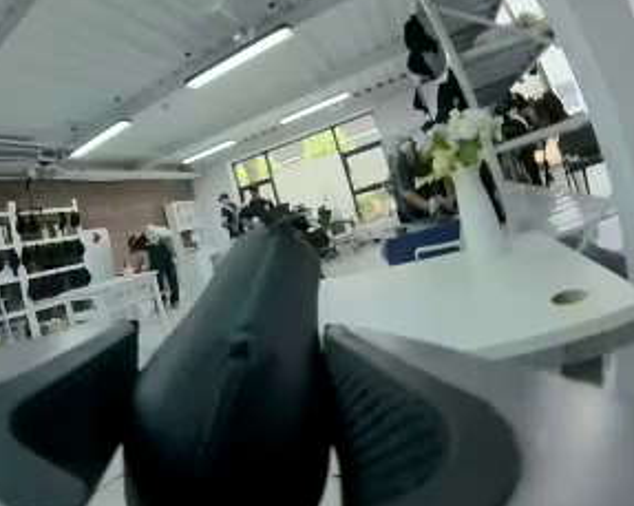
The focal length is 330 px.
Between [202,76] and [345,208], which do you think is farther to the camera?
[345,208]

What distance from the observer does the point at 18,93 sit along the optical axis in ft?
7.748

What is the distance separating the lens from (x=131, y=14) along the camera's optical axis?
2014 mm

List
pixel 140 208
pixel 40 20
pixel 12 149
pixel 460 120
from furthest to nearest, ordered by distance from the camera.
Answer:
pixel 140 208 → pixel 12 149 → pixel 40 20 → pixel 460 120

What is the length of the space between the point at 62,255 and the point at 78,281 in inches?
17.54

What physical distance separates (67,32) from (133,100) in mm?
1597

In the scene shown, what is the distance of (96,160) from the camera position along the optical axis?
171.94 inches

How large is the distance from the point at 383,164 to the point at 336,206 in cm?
107.4

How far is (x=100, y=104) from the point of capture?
331.1 cm

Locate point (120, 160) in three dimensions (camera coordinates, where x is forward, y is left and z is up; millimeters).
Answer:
(4614, 3166, 1400)

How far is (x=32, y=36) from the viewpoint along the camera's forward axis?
1.712 m

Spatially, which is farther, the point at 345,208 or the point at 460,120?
the point at 345,208

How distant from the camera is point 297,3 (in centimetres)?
270.8

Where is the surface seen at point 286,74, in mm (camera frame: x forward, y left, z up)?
(4360, 369, 2571)

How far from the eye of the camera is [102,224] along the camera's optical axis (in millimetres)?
4592

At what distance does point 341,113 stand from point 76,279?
5.016 m

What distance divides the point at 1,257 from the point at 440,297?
4.823 metres

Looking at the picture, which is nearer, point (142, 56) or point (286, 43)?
point (142, 56)

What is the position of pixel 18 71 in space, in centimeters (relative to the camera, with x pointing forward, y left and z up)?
(203.5, 283.4, 160.9)

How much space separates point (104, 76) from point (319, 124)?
3.677 meters

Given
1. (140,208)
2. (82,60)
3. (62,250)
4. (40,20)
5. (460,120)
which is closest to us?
(460,120)

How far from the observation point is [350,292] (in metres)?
1.040

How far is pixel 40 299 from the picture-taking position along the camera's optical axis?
3570 millimetres
